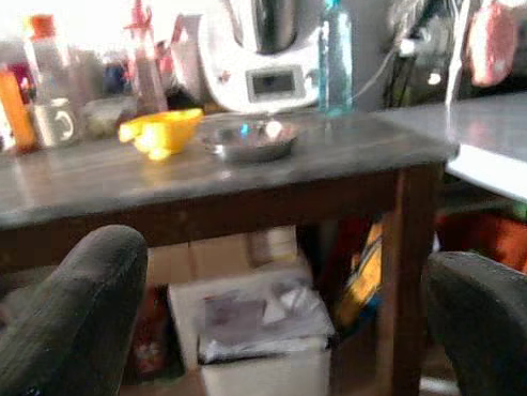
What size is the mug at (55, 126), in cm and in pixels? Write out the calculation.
True size ≈ 8.3 cm
Edges: (50, 101), (59, 145)
Size in pixels = √((59 - 50)² + (145 - 101)²) = 45 px
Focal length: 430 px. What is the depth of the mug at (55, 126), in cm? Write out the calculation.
Depth = focal length · true size / size in pixels = 430 · 8.3 / 45 = 79.3 cm
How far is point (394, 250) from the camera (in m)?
0.69
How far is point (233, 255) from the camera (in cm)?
113.5
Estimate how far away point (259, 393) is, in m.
1.02
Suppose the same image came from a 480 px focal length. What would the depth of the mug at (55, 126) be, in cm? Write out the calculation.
Depth = focal length · true size / size in pixels = 480 · 8.3 / 45 = 88.5 cm
